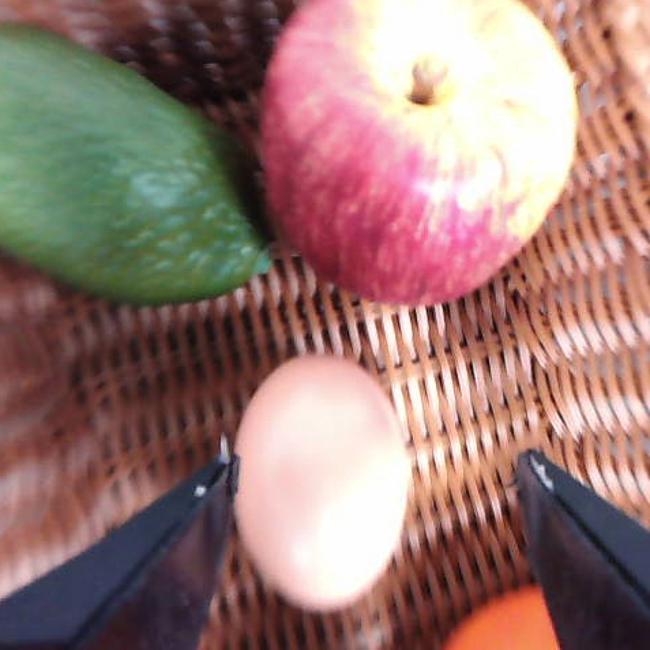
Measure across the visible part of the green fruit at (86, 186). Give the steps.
Actual size ≈ 4.7 cm
Edges: (45, 271), (140, 75)
Size in the image = √((140 - 45)² + (271 - 75)²) = 218 px
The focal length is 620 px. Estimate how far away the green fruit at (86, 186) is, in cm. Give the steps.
Distance = focal length · actual size / size in the image = 620 · 4.7 / 218 = 13.4 cm
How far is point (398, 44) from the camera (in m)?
0.122
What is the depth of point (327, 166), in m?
0.119
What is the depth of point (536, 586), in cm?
17.3
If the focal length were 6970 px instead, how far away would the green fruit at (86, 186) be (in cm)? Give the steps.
Distance = focal length · actual size / size in the image = 6970 · 4.7 / 218 = 150.3 cm
